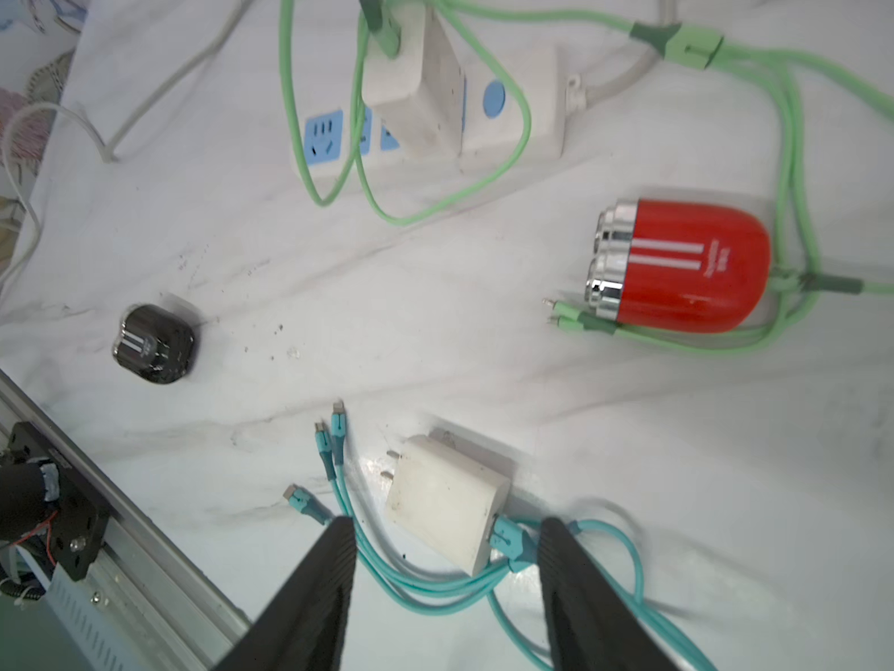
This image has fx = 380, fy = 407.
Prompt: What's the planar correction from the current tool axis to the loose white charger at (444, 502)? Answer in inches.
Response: The gripper should go 0.1 in to the left and 3.3 in down.

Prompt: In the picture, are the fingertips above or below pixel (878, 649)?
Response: In the picture, the fingertips are above pixel (878, 649).

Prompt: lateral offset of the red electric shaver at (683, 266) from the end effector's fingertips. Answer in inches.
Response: I'd say 4.1 in to the right.

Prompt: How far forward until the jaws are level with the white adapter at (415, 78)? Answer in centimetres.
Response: Around 13.8 cm to go.

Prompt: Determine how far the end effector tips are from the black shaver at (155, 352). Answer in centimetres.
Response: The gap is 33.7 cm.

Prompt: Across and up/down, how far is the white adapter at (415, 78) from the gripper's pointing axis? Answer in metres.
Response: In gripper coordinates, pointing the fingers straight at the white adapter at (415, 78) calls for a shift of 0.016 m to the left and 0.105 m up.

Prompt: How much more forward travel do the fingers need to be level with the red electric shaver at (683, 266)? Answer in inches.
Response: Roughly 4.0 in.

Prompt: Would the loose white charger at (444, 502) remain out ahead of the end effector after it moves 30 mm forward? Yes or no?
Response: yes

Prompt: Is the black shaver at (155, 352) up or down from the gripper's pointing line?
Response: For pointing at the black shaver at (155, 352), the required vertical shift in the gripper frame is down.

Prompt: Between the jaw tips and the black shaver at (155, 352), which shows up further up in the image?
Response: In the image, the black shaver at (155, 352) appears further up.

